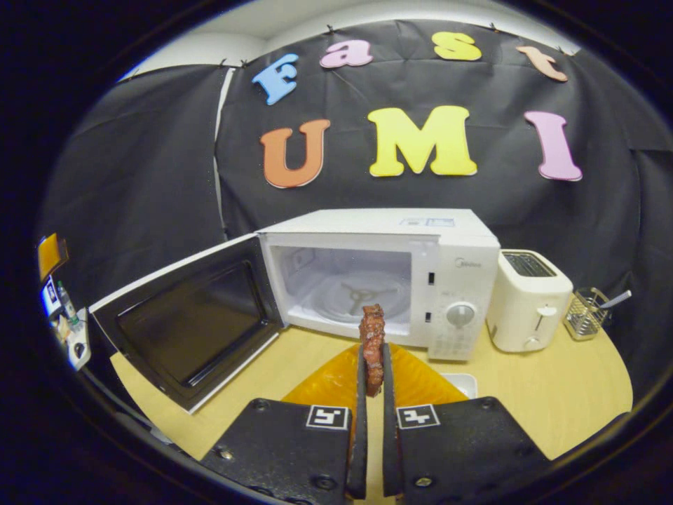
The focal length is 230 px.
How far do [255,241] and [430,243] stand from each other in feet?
1.04

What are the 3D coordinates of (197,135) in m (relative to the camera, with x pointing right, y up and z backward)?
(-0.687, 0.625, -0.776)

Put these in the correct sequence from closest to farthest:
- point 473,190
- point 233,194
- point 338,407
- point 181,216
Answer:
point 338,407 → point 473,190 → point 181,216 → point 233,194

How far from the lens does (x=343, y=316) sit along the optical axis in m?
0.46

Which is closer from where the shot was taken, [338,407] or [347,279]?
[338,407]

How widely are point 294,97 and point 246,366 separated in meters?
1.05

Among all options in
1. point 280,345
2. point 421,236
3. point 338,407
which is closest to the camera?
point 338,407

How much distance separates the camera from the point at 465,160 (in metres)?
0.58

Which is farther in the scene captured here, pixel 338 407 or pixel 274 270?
pixel 274 270

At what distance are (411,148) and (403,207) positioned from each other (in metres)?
0.23

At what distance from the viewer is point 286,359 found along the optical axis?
1.292 feet

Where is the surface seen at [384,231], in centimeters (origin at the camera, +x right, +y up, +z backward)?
(7.2, 3.6, -33.6)

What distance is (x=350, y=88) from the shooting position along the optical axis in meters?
0.63

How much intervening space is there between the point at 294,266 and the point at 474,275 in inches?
15.79

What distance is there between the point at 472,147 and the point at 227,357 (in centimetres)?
90.1

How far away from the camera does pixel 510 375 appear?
0.24m

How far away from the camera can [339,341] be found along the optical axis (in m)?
0.43

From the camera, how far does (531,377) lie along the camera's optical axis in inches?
8.32

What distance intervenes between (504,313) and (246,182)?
42.50 inches

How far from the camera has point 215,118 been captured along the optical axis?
0.85 m

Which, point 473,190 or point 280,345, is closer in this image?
point 280,345

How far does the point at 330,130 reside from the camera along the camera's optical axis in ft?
2.37

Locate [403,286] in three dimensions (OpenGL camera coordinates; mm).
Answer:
(170, -99, -551)
